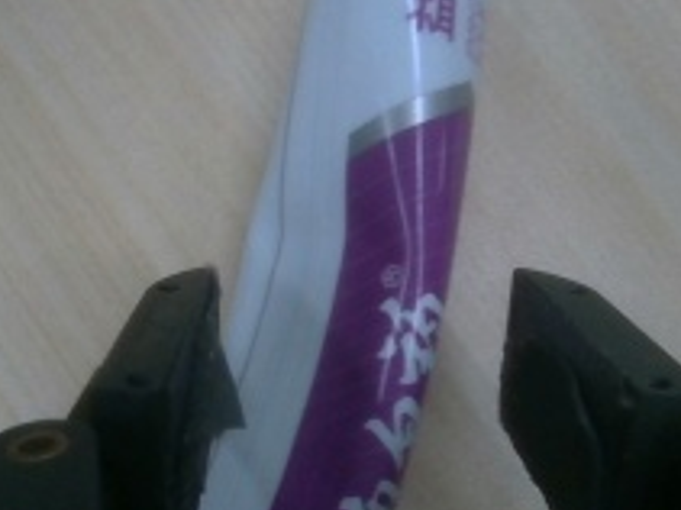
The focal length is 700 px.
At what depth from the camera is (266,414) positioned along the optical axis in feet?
0.358

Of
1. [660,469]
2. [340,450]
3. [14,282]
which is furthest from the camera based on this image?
[14,282]

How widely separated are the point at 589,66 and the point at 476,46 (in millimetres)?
40

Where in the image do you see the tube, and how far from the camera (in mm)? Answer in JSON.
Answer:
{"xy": [376, 211], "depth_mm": 104}

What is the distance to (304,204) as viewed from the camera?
0.112 meters

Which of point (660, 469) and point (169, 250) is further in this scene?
point (169, 250)

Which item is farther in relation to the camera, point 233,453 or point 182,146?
point 182,146

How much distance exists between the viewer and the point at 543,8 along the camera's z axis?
0.140 meters

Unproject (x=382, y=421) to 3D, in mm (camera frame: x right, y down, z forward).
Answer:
(6, 24, 100)

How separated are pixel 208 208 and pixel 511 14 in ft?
0.229

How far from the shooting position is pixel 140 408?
67 mm

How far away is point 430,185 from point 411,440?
0.037 meters

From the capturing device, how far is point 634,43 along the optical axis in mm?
141

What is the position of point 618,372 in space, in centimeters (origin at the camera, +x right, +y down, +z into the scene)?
(2.8, 1.2, 7.2)

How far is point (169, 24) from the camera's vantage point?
134mm

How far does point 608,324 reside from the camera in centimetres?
8.3

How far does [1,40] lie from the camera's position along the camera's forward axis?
131 millimetres
